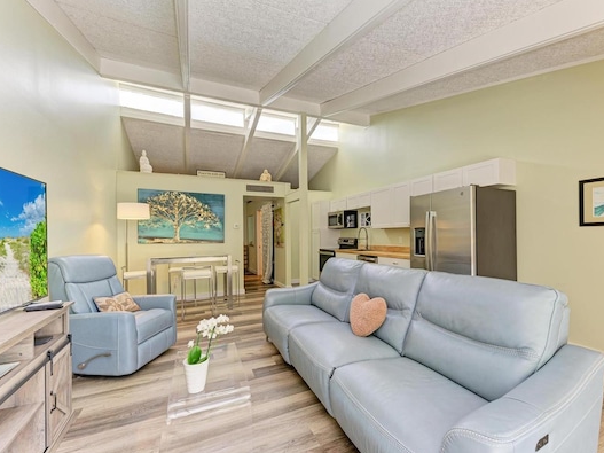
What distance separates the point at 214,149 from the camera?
683cm

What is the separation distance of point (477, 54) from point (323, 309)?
2.90 metres

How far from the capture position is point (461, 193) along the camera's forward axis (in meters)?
3.15

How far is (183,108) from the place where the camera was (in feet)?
18.4

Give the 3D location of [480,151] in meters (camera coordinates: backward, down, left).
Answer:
(-3.62, -0.94, -2.28)

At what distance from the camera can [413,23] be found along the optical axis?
2630 mm

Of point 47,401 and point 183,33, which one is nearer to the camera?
point 47,401

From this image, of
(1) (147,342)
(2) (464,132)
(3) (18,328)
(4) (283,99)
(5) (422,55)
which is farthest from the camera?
(4) (283,99)

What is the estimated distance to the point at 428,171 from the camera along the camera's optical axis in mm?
4409

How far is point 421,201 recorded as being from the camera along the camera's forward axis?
377 centimetres

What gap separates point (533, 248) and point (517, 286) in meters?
2.23

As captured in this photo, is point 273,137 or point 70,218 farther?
point 273,137

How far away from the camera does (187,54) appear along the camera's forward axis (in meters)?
3.34

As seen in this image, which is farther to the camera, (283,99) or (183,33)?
(283,99)

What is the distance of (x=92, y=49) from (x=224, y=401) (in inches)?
168

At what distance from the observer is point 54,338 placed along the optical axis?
1.94 metres

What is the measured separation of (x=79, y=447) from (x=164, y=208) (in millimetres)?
4373

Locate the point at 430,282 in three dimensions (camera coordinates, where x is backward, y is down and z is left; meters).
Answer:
(-1.90, 0.38, -0.86)

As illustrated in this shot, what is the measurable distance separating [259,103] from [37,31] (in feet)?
8.28

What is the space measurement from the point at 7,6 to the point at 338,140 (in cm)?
562

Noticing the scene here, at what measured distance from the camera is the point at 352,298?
259cm

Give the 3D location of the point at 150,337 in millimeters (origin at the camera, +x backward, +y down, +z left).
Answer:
(-2721, 1021, 1377)

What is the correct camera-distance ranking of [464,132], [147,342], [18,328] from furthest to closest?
[464,132] → [147,342] → [18,328]
